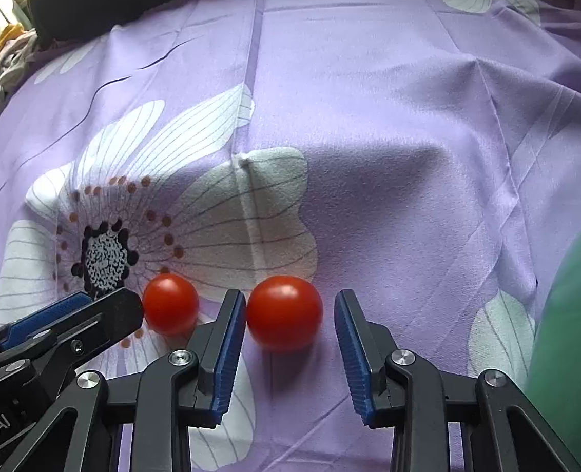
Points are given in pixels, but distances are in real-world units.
How far is the point at (450,195) to the point at (241,285)? -> 0.102 m or so.
between the point at (322,106) and the point at (450,195) which is further from camera -> The point at (322,106) is further.
What depth does the camera see the point at (223,109) at? -> That's 0.171 m.
what is distance of the point at (473,201) to the camera -> Maybe 0.112 m.
